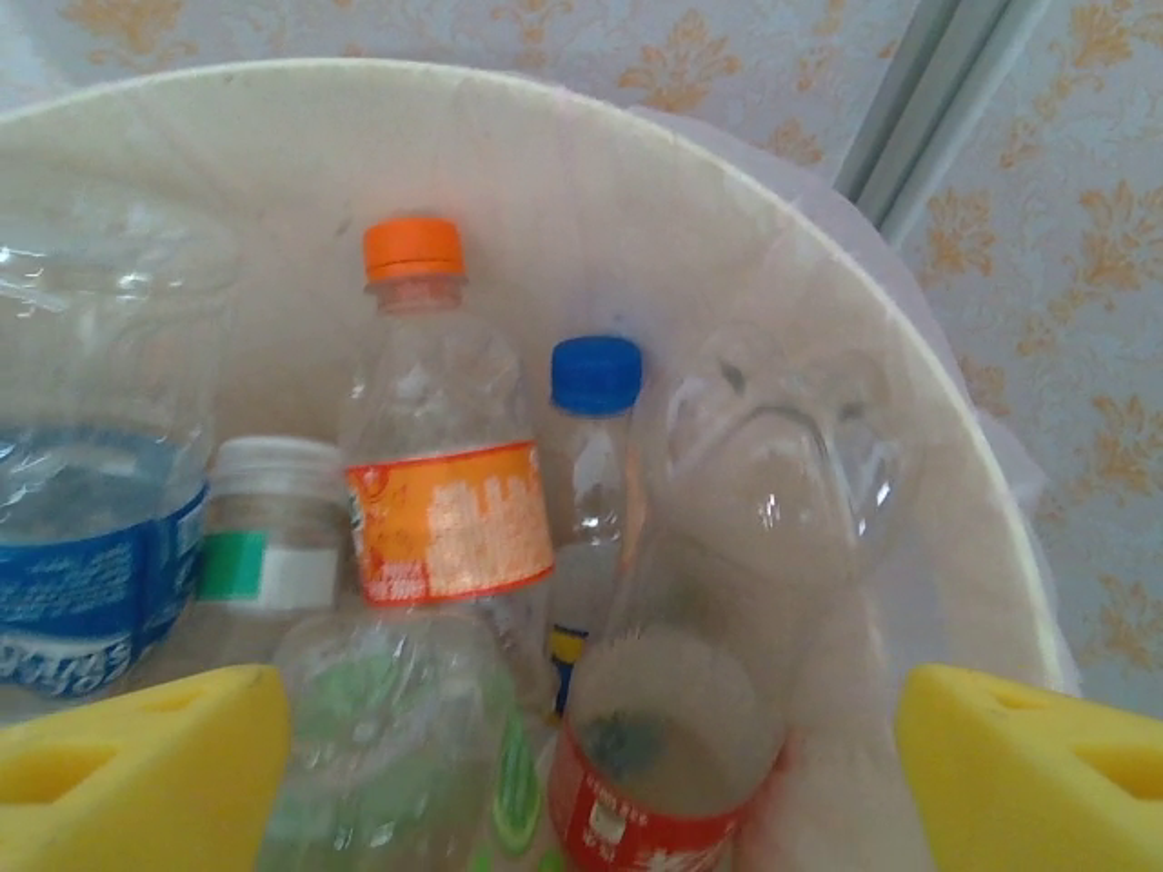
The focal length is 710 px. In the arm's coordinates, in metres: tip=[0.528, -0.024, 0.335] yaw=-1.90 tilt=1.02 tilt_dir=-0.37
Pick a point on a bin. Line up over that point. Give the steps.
Bin: pixel (991, 545)
Spot straight below the gripper: (559, 799)
Offset right in the image ~ 0.077 m
Offset up in the image ~ 0.033 m
Image right, in the arm's axes = (cos(yaw), sin(yaw)) = (cos(-1.90), sin(-1.90)) = (-0.323, -0.946)
Image up, in the arm's axes = (-sin(yaw), cos(yaw)) = (0.946, -0.323)
Move = offset right * image right + offset up * image up = 0.077 * (-0.323, -0.946) + 0.033 * (0.946, -0.323) = (0.006, -0.084) m
New position = tip + move = (0.528, -0.024) + (0.006, -0.084) = (0.534, -0.108) m
Length of the move = sqrt(0.006**2 + (-0.084)**2) = 0.084 m
Lined up already (within 0.02 m)? 0.084 >= 0.02, so no
